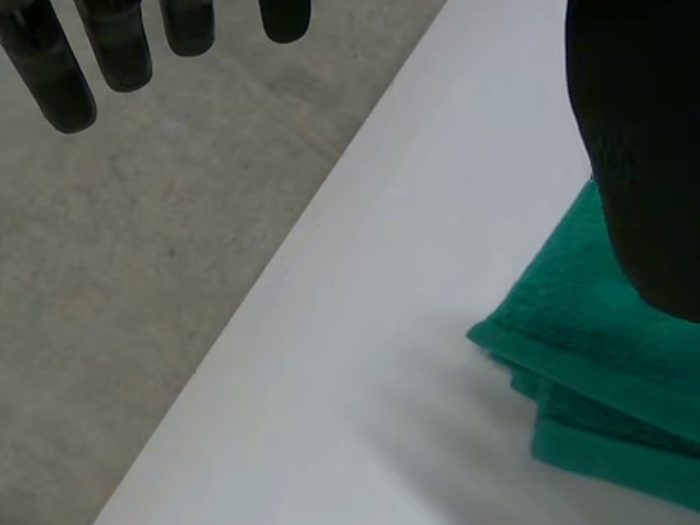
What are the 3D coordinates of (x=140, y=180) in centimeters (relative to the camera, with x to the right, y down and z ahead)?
(-23.0, -9.0, 64.0)

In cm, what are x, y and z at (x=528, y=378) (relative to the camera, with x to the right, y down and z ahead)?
(8.0, 5.2, 27.7)

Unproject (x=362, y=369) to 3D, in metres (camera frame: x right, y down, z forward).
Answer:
(0.008, 0.069, 0.388)

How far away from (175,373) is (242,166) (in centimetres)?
25.2

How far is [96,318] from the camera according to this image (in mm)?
638

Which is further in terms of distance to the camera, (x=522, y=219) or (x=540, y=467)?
(x=522, y=219)

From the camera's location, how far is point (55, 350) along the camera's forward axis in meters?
0.624

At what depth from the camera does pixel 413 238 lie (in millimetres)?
441

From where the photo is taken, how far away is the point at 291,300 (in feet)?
1.851

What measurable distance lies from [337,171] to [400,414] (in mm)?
420

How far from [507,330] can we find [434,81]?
0.380 m

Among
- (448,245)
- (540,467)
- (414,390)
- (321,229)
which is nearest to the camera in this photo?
(540,467)

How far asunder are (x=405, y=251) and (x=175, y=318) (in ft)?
1.122

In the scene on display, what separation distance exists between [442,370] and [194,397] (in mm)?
387

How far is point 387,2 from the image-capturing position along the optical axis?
0.730 metres

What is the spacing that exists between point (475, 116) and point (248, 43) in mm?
317

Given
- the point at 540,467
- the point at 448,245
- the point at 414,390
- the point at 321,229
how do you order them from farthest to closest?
1. the point at 321,229
2. the point at 448,245
3. the point at 414,390
4. the point at 540,467

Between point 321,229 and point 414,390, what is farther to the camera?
point 321,229

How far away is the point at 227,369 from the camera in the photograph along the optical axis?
0.599 metres

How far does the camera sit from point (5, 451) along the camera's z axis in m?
0.615

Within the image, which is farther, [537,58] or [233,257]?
[233,257]

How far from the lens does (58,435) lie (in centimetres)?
63.5

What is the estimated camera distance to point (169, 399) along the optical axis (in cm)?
67.8
